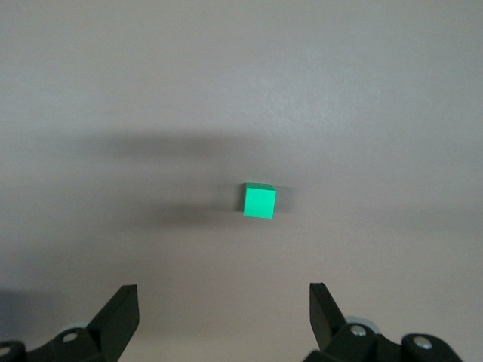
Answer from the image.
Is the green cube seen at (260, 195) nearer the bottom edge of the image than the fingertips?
No.
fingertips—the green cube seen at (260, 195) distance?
7.4 inches.
